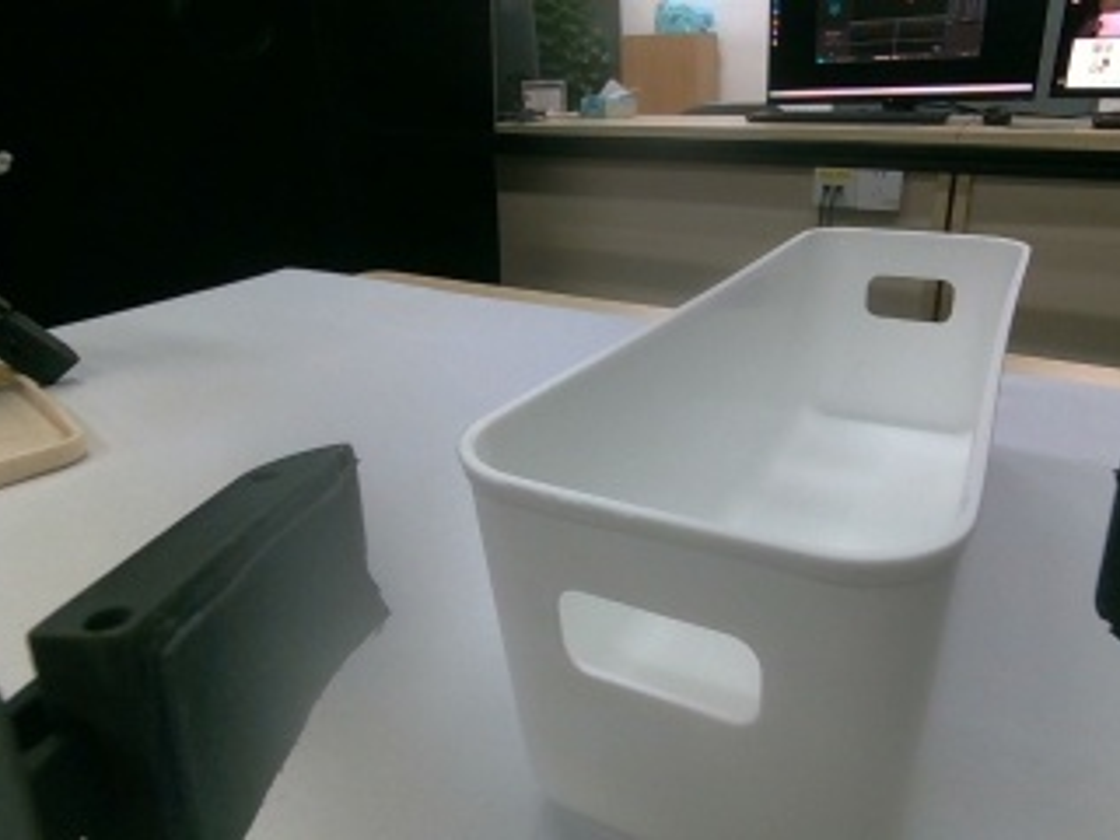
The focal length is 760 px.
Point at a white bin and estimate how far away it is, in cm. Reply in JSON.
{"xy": [726, 484], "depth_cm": 30.3}
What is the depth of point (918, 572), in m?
0.115
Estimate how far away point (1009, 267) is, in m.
0.326
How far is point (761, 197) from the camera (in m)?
1.592
